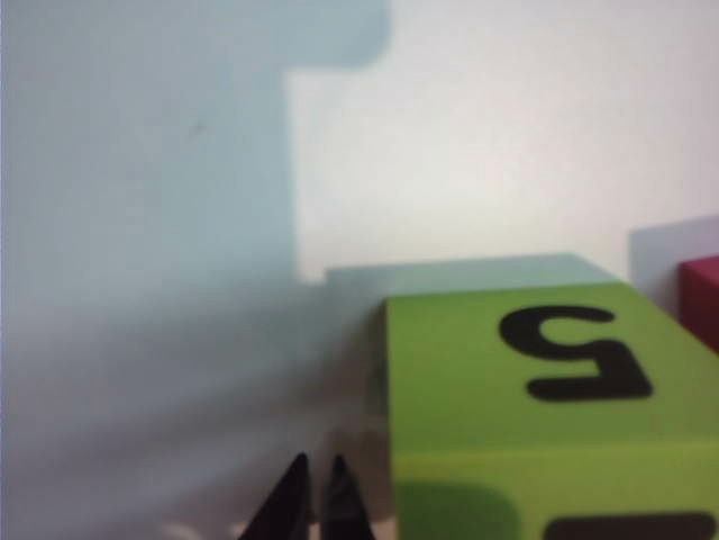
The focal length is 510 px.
From where the picture was taken, point (x=322, y=242) is about 10.6 centimeters away.
The camera is separated from point (x=105, y=66) by 9.6 centimeters.
Point (x=353, y=150) has a depth from the camera of 10.0 centimeters.
